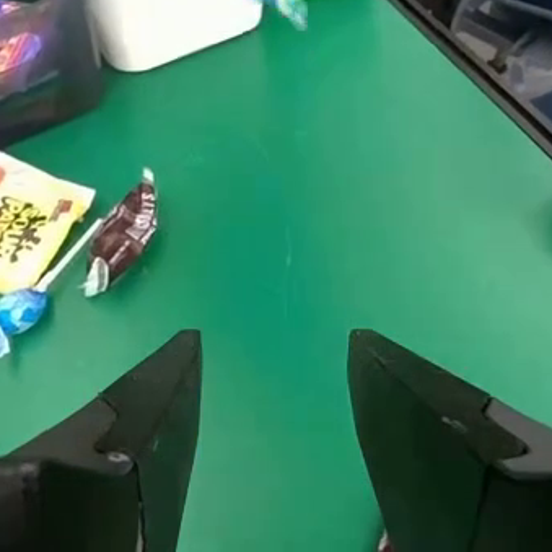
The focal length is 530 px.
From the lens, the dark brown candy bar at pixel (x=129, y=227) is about 10.6 in away.
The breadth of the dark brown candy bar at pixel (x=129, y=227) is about 0.9 in.
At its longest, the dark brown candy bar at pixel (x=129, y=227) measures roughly 2.5 in.
